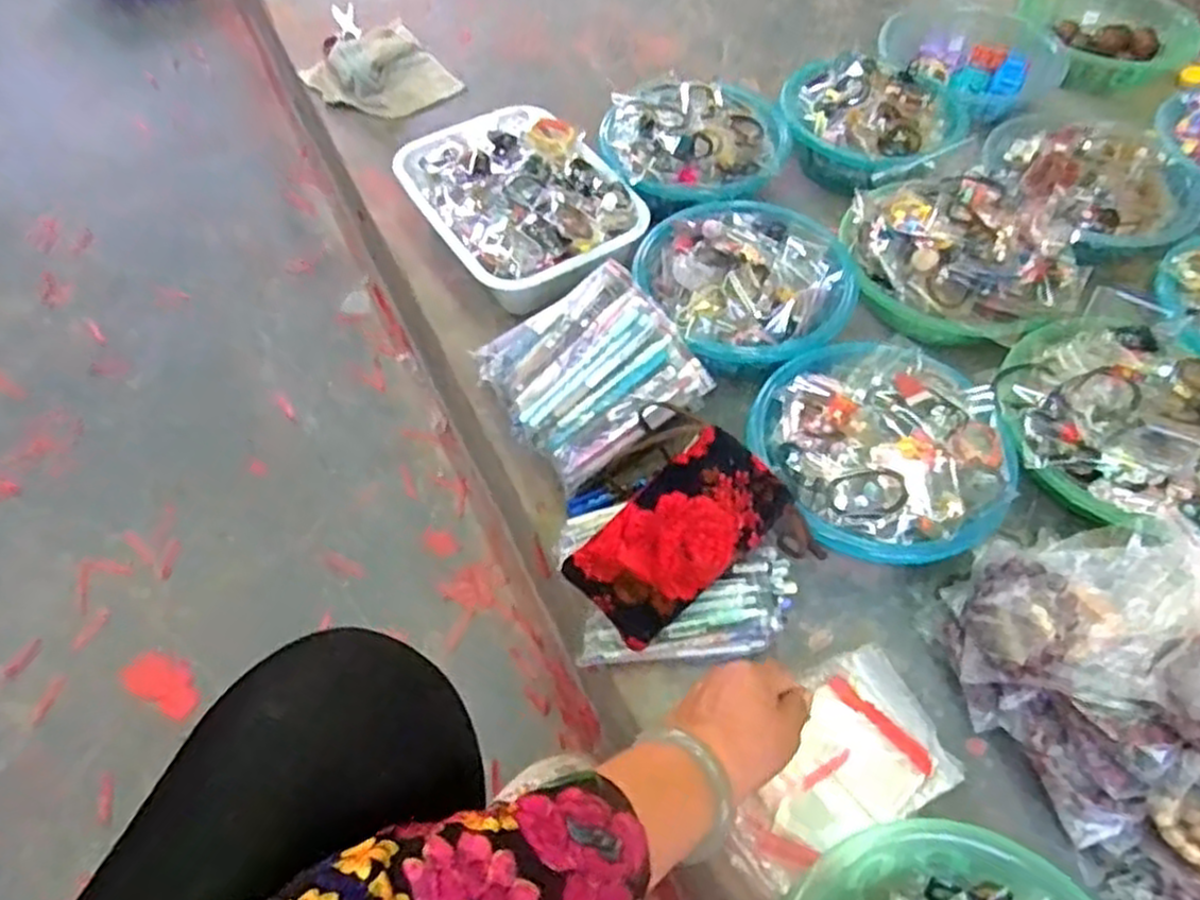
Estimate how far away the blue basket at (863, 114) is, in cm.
100.8
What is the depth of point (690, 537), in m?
0.63
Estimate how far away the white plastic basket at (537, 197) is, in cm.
92.1
